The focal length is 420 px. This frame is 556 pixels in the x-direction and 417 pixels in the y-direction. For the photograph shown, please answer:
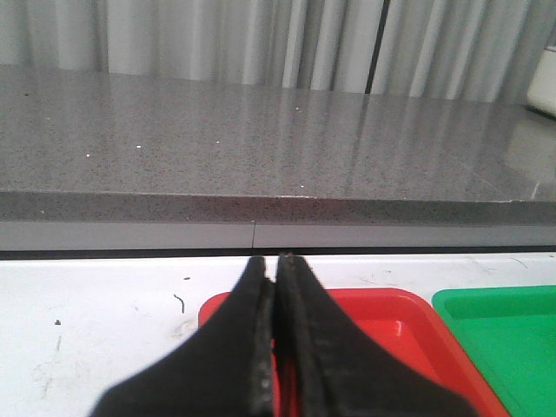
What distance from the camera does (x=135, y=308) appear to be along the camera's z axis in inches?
18.81

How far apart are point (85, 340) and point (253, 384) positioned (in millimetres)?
432

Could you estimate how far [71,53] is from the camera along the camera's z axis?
3.238 feet

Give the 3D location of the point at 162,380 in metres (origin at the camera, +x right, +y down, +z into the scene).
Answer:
(-0.017, 0.028, 0.064)

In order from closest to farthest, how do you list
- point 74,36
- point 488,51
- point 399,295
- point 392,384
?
1. point 392,384
2. point 399,295
3. point 74,36
4. point 488,51

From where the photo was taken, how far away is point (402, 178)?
0.66m

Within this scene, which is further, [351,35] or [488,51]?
[488,51]

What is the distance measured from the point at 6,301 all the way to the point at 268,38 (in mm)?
780

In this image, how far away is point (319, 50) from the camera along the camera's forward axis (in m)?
1.03

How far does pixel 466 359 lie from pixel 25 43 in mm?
1082

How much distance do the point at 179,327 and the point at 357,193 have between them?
292 millimetres

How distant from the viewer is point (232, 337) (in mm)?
77

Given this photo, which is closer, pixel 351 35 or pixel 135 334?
pixel 135 334

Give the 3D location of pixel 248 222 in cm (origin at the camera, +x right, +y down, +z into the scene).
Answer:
(-4.2, 4.6, 57.6)

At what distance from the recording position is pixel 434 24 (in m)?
1.06

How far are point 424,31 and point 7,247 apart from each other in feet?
3.28

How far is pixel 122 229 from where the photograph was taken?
547 mm

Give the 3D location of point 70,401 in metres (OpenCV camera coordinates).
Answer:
(-0.179, 0.183, 0.370)

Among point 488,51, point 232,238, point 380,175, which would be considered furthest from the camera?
point 488,51

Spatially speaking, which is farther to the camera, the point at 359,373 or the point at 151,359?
the point at 151,359

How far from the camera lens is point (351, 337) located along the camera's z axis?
0.257ft

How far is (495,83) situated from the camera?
1.20 meters

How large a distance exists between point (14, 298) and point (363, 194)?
1.448 feet
